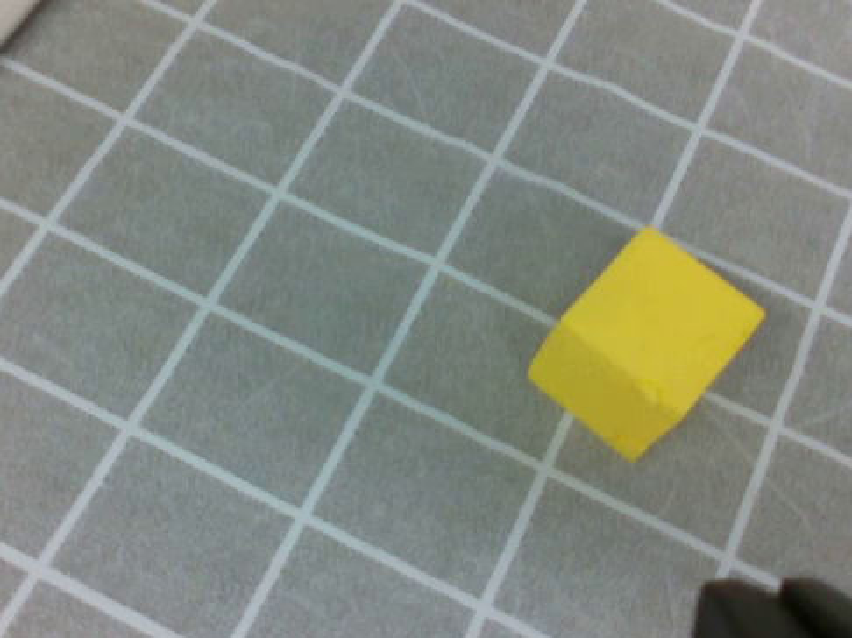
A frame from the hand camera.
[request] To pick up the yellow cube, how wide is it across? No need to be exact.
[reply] 0.05 m
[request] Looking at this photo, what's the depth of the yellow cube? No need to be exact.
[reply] 0.24 m
